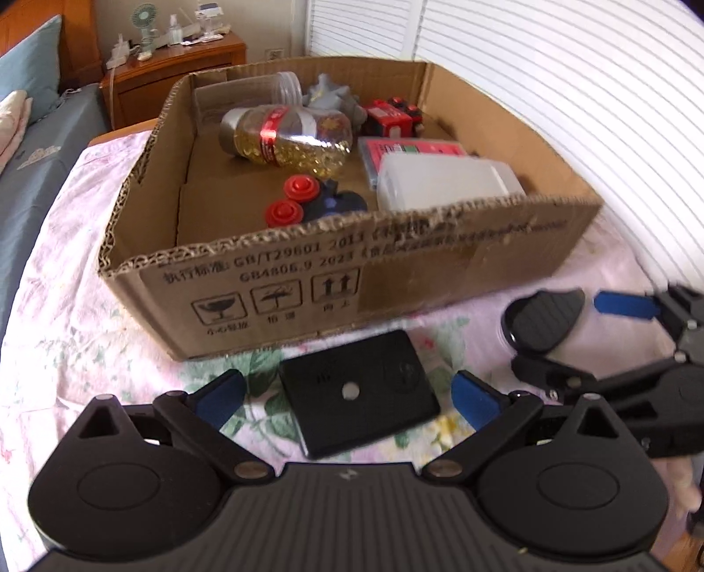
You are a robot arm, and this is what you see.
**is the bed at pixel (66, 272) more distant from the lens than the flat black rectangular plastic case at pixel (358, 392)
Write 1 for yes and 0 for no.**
1

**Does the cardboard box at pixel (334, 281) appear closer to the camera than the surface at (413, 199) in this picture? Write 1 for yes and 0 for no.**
1

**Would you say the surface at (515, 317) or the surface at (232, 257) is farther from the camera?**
the surface at (515, 317)

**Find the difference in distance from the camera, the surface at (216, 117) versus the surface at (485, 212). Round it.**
12 cm

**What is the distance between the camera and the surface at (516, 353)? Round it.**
17 cm

